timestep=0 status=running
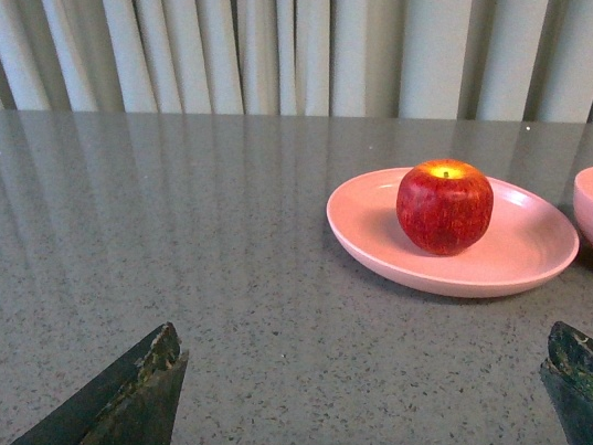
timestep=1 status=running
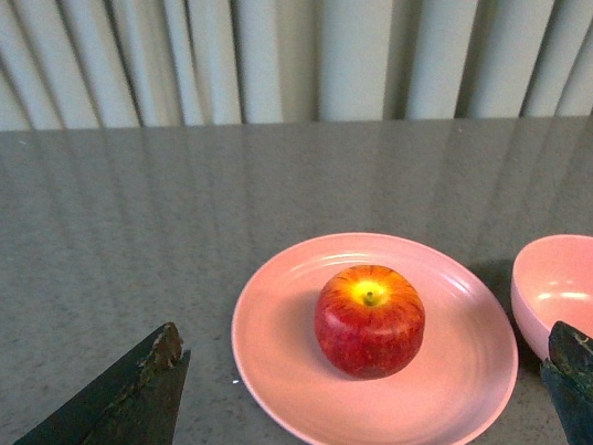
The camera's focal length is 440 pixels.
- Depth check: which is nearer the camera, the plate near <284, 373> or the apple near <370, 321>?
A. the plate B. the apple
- B
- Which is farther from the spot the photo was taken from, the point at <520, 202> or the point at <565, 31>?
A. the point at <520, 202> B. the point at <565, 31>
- B
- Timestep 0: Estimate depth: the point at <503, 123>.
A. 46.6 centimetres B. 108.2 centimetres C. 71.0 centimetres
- C
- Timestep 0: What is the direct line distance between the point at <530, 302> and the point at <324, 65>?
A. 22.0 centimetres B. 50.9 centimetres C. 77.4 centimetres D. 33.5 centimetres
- B
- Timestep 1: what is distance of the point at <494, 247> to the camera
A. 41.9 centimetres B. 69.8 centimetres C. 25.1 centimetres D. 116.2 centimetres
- A
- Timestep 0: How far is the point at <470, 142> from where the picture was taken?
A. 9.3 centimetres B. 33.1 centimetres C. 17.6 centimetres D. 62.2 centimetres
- D
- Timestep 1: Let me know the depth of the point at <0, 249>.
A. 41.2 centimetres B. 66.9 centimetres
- A
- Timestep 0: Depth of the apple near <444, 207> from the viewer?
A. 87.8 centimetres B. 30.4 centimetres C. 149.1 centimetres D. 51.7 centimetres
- B
